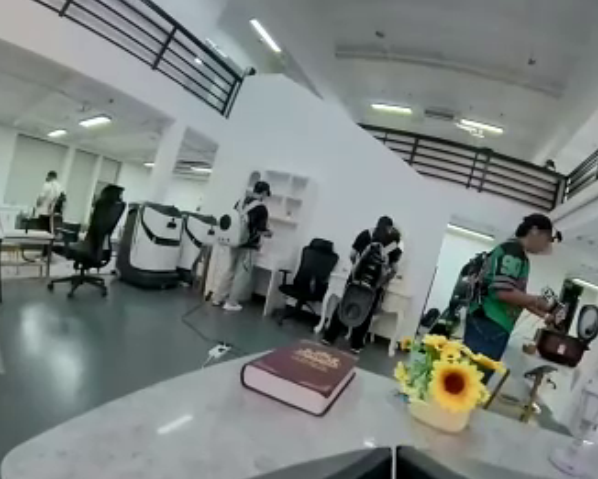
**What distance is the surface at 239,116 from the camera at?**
roughly 4.53 meters

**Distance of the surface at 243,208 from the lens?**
roughly 3.71 meters

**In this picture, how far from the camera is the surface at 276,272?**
roughly 3.59 meters

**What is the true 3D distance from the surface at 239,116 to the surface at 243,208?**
roughly 1.74 meters

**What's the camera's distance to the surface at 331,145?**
roughly 3.94 meters

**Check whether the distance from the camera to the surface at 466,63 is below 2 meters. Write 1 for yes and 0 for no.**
0

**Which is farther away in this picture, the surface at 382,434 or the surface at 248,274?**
the surface at 248,274

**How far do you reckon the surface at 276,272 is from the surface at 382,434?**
roughly 3.26 meters

